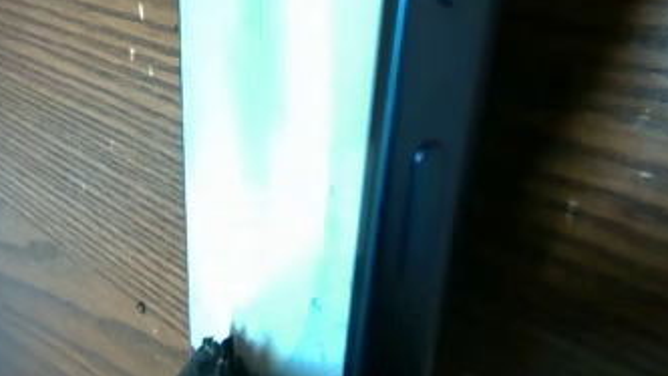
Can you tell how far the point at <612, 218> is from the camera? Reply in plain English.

The camera is separated from the point at <612, 218> by 0.078 m.

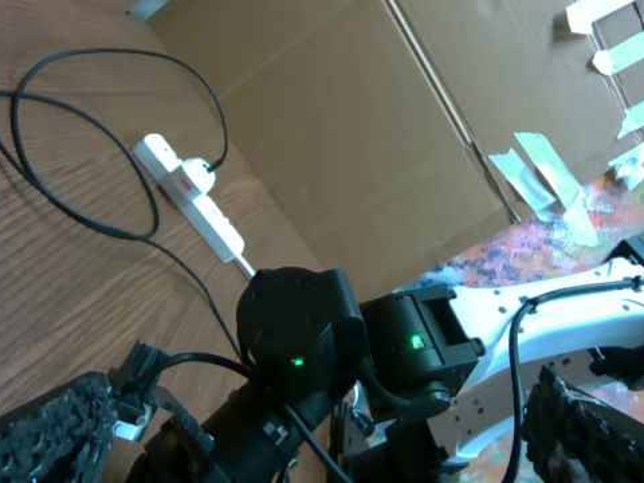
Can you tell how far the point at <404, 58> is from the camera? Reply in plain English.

The camera is separated from the point at <404, 58> by 0.894 m.

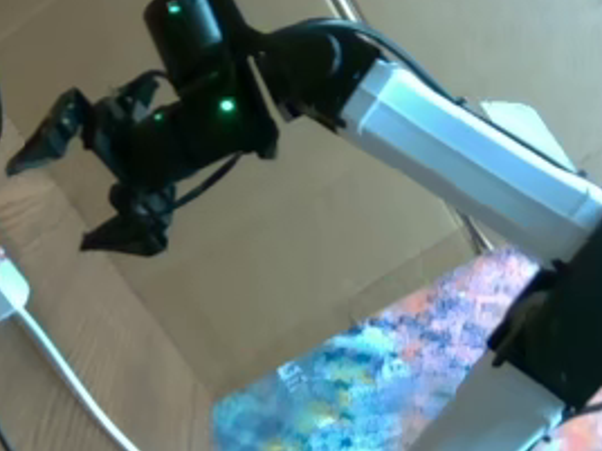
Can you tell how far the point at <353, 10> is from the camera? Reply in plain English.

The camera is separated from the point at <353, 10> by 0.960 m.

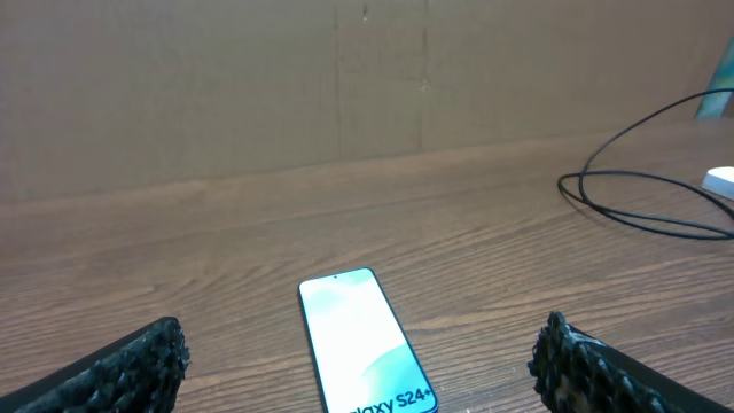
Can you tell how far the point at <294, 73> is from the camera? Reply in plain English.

The camera is separated from the point at <294, 73> by 0.549 m.

